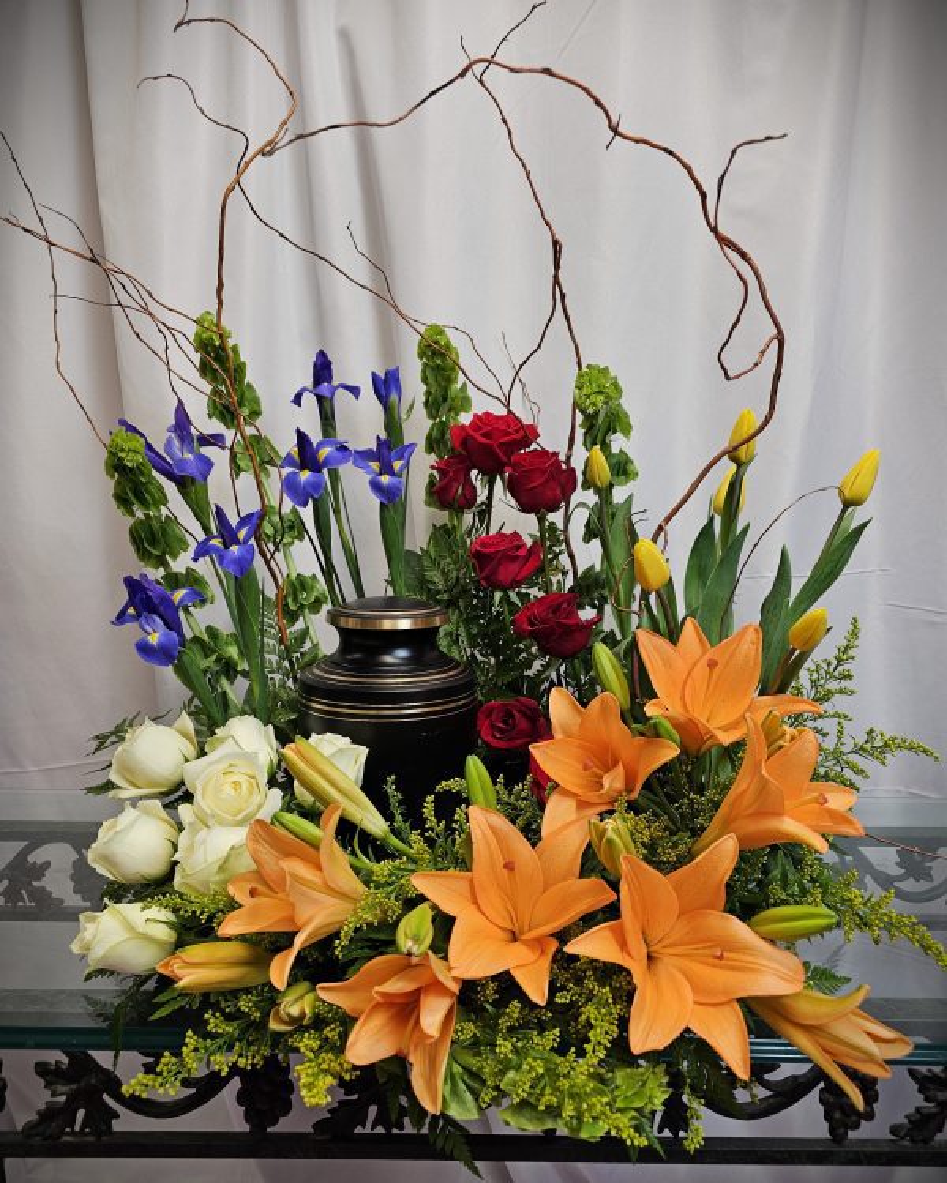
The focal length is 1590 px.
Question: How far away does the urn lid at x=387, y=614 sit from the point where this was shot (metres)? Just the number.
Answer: 1.54

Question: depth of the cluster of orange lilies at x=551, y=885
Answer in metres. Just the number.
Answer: 1.29

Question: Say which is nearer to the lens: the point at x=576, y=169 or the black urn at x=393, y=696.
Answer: black urn at x=393, y=696

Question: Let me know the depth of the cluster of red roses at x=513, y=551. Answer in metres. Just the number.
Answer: 1.65

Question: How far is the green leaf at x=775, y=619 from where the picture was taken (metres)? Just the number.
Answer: 1.57

